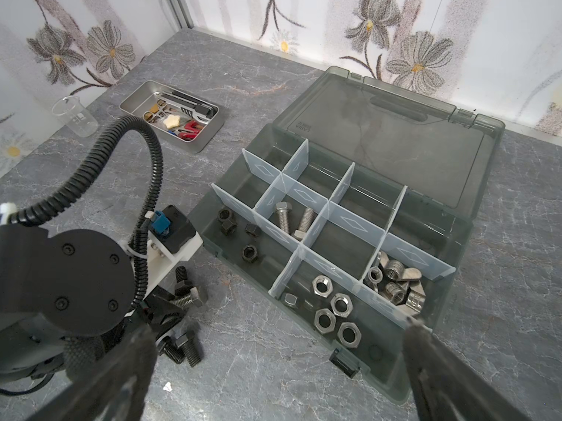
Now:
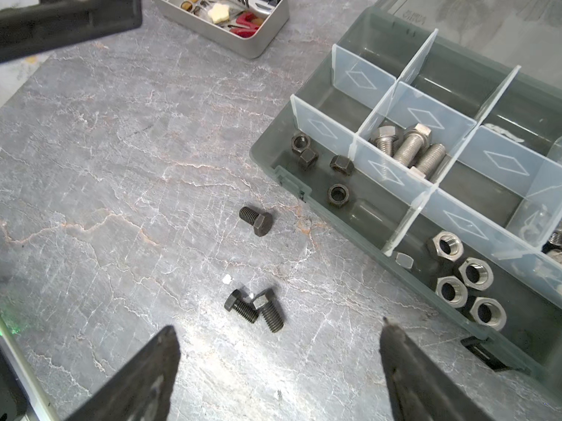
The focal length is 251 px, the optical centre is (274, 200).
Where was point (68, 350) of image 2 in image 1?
[10, 411]
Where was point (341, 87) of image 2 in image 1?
[255, 173]
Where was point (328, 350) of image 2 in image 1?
[238, 380]
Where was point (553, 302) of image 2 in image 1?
[392, 321]
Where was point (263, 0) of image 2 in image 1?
[203, 114]
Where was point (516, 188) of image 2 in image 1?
[369, 241]
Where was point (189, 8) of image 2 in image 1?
[150, 117]
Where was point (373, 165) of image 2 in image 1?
[270, 230]
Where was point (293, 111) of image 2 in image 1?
[216, 193]
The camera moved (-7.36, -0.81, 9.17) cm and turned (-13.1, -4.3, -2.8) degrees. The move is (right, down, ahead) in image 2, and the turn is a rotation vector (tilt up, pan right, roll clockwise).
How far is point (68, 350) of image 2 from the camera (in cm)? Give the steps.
In image 1: (10, 411)
Lens distortion: small, but non-square pixels can throw off triangulation
Estimated depth ≈ 27.2 cm
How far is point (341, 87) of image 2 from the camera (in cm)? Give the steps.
In image 1: (255, 173)
Lens distortion: small, but non-square pixels can throw off triangulation
Estimated depth ≈ 28.7 cm
